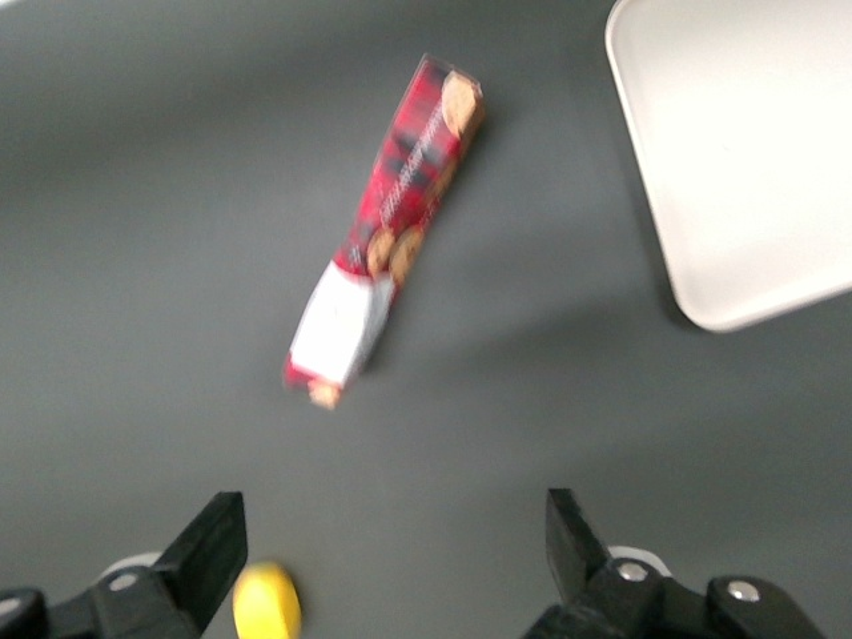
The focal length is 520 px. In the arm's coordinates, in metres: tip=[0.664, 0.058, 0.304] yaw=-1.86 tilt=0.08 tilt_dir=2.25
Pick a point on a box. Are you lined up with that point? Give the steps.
Box: at (386, 225)
Going straight down, the gripper lands at: (427, 313)
Gap right in the image ≈ -0.027 m
Gap up in the image ≈ 0.074 m
Image right, in the arm's axes = (cos(yaw), sin(yaw)) = (cos(-1.86), sin(-1.86)) = (-0.285, -0.958)
Image up, in the arm's axes = (-sin(yaw), cos(yaw)) = (0.958, -0.285)
Move = gap right * image right + gap up * image up = -0.027 * (-0.285, -0.958) + 0.074 * (0.958, -0.285) = (0.079, 0.005) m
Target = tip + move = (0.664, 0.058) + (0.079, 0.005) = (0.743, 0.063) m
Length of the move = sqrt(0.079^2 + 0.005^2) = 0.079 m
Lined up (within 0.02 m)? 0.079 >= 0.02, so no
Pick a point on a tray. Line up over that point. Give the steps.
Tray: at (746, 147)
Going straight down, the gripper lands at: (427, 313)
Gap right in the image ≈ 0.245 m
Gap up in the image ≈ 0.130 m
Image right, in the arm's axes = (cos(yaw), sin(yaw)) = (cos(-1.86), sin(-1.86)) = (-0.285, -0.958)
Image up, in the arm's axes = (-sin(yaw), cos(yaw)) = (0.958, -0.285)
Move = gap right * image right + gap up * image up = 0.245 * (-0.285, -0.958) + 0.130 * (0.958, -0.285) = (0.055, -0.272) m
Target = tip + move = (0.664, 0.058) + (0.055, -0.272) = (0.719, -0.214) m
Length of the move = sqrt(0.055^2 + (-0.272)^2) = 0.278 m
Lined up before moving (within 0.02 m)? 0.278 >= 0.02, so no
